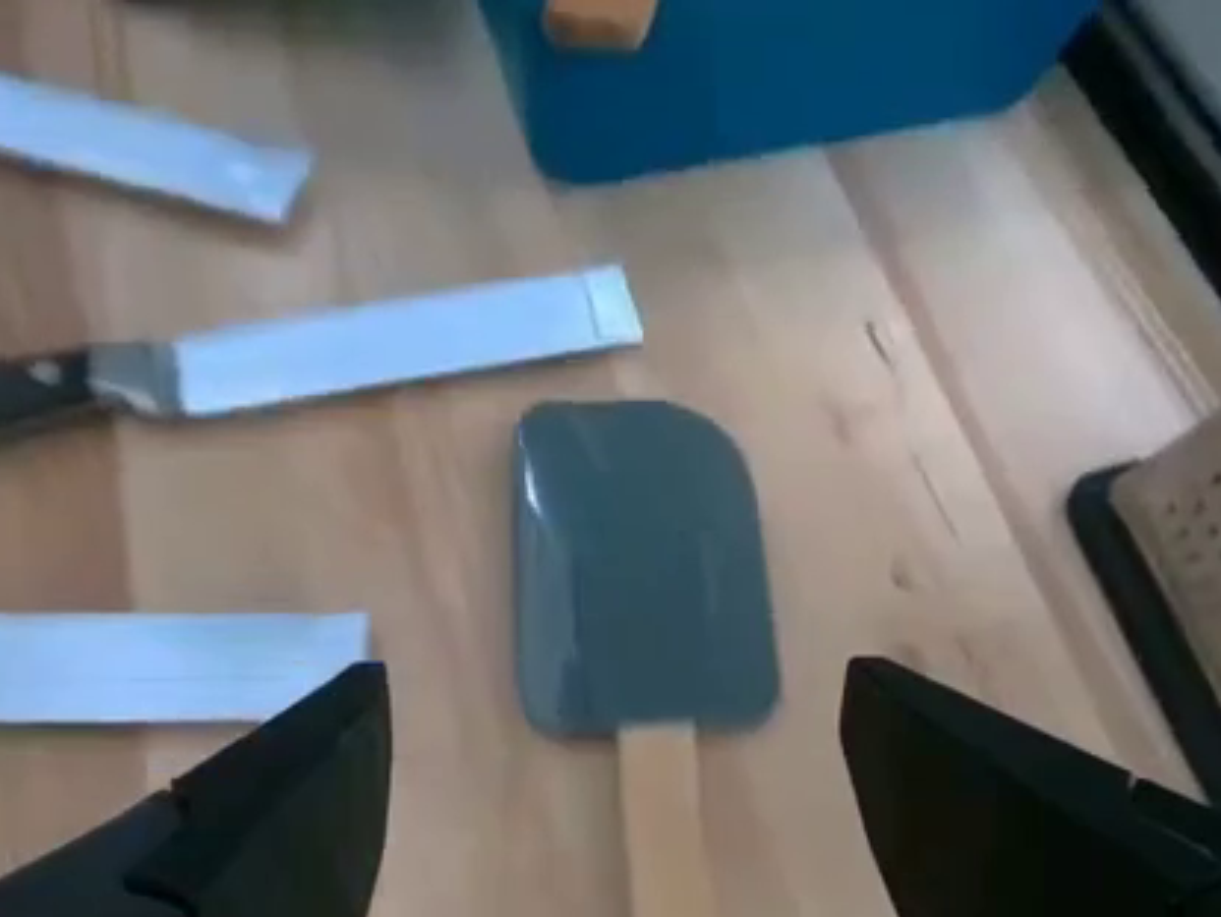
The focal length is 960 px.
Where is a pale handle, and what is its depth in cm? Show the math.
Pixel: (659, 785)
Opposite edges: (632, 897), (711, 890)
Span in the image = sqrt((711 - 632)^2 + (897 - 890)^2) = 79 px
Actual span: about 1.8 cm
Distance = focal length * actual span / span in the image = 960 * 1.8 / 79 = 21.9 cm
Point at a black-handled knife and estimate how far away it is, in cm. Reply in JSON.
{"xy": [278, 364], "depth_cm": 25.7}
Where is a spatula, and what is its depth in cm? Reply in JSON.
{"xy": [638, 564], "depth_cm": 23.5}
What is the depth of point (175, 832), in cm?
6.7
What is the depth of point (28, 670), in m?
0.219
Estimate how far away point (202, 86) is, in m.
0.309
